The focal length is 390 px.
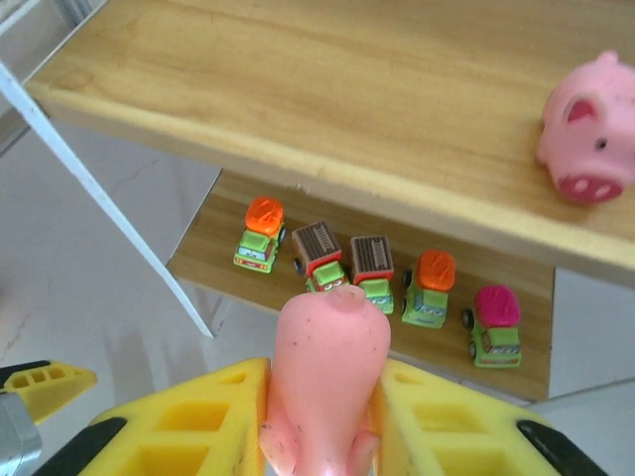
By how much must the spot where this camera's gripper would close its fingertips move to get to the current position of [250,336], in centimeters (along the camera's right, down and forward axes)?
(-7.4, 7.7, 34.4)

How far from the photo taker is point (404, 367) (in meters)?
0.084

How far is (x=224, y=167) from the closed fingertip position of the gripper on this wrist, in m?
0.086

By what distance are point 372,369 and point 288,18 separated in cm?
15.8

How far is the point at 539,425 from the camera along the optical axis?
0.203 ft

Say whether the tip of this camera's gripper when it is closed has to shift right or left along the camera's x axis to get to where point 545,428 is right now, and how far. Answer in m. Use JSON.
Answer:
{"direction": "right", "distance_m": 0.035}

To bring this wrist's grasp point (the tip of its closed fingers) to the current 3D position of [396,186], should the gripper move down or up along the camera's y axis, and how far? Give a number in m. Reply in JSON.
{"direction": "up", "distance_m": 0.051}

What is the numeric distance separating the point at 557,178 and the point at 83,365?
46.8cm

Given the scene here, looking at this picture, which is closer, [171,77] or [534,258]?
[534,258]

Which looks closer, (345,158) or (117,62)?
(345,158)

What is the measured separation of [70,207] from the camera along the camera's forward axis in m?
0.512

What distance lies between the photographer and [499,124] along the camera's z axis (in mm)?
146

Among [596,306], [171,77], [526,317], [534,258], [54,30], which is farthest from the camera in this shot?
[54,30]

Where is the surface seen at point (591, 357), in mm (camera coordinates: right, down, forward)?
(312, 135, 436)

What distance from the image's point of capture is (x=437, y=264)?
26.9 centimetres

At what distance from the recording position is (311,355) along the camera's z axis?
77 mm

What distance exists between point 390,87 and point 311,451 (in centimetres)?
13.1

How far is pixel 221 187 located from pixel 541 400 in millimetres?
288

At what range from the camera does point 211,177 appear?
0.540 m

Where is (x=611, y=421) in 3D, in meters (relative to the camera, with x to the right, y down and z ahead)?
(0.310, 0.192, 0.404)

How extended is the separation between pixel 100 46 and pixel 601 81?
0.609 ft

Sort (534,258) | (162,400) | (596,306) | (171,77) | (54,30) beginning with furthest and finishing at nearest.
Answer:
(54,30) > (596,306) > (171,77) > (534,258) > (162,400)

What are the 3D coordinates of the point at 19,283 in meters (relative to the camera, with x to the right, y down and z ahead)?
(-0.354, 0.054, 0.460)

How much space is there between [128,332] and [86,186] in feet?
0.955

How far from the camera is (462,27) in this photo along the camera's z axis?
0.570 ft

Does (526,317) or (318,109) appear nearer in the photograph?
(318,109)

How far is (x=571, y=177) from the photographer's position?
0.396ft
